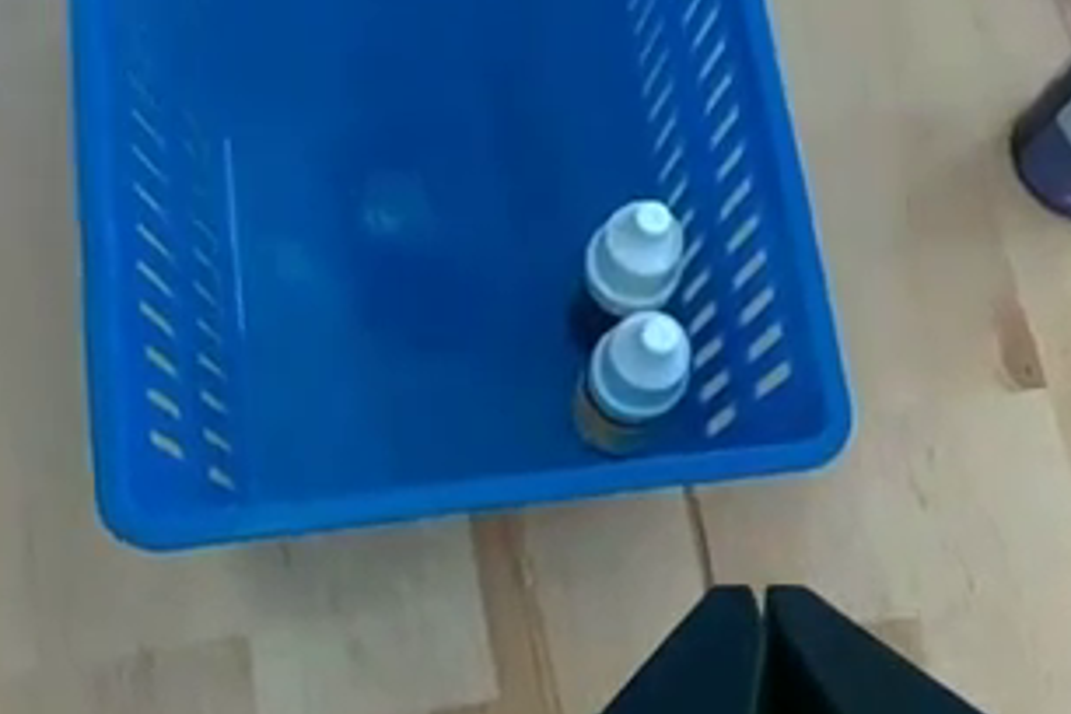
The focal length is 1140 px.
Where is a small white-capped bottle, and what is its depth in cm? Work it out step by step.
Location: (638, 358)
Edges: (597, 349), (666, 413)
Apparent size = √((666 - 597)² + (413 - 349)²) = 94 px
True size ≈ 1.6 cm
Depth = focal length × true size / apparent size = 1140 × 1.6 / 94 = 19.4 cm
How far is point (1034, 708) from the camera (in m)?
0.24
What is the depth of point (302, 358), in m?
0.23
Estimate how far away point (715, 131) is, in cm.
21.5
